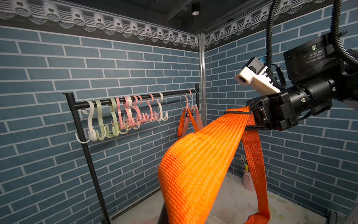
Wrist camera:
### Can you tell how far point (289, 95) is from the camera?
around 0.238 m

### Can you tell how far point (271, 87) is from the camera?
around 0.257 m

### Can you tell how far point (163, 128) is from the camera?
around 0.857 m

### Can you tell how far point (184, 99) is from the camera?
around 0.956 m

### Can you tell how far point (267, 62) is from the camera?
around 0.250 m

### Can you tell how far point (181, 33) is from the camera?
around 0.844 m

